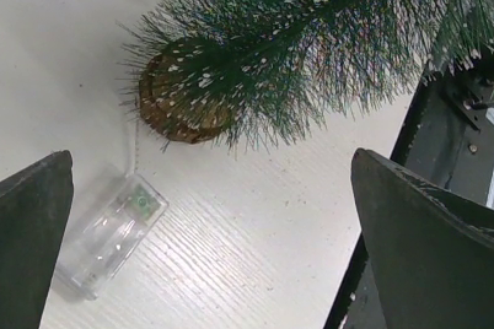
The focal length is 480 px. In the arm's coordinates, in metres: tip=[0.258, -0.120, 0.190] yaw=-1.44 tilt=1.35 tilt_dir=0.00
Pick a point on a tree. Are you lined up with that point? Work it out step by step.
Tree: pixel (315, 17)
Where the gripper would land if lowered vertically: (76, 240)
Gap right in the picture ≈ 0.080 m
Gap up in the picture ≈ 0.101 m
Picture right, in the arm's axes = (cos(yaw), sin(yaw)) = (cos(-1.44), sin(-1.44)) = (0.130, -0.991)
Picture up, in the arm's axes = (-sin(yaw), cos(yaw)) = (0.991, 0.130)
Move = gap right × picture right + gap up × picture up = 0.080 × (0.130, -0.991) + 0.101 × (0.991, 0.130) = (0.110, -0.066) m
Target = tip + move = (0.258, -0.120) + (0.110, -0.066) = (0.368, -0.186) m
Length of the move = √(0.110² + (-0.066)²) = 0.128 m
Lined up (within 0.02 m)? 0.128 ≥ 0.02, so no
